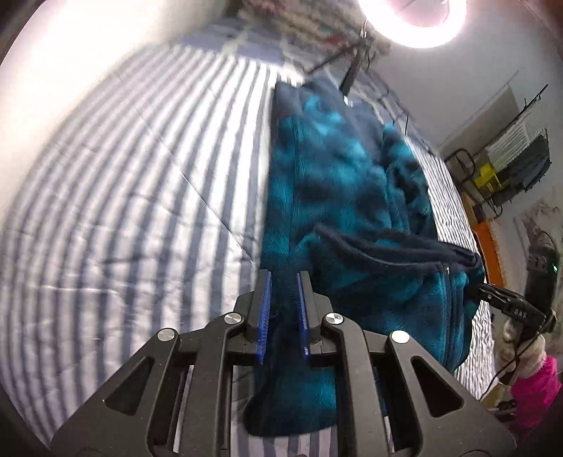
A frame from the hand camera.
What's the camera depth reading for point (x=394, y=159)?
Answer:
approximately 11 in
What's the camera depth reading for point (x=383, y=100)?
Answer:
approximately 28 in
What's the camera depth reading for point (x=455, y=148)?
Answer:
approximately 71 in
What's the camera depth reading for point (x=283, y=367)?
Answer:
approximately 5 in
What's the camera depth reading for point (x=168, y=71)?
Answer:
approximately 9 in
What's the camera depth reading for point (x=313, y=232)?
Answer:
approximately 6 in
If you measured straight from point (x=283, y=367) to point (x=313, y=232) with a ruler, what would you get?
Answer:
approximately 4 in
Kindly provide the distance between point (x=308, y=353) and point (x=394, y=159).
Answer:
approximately 12 in
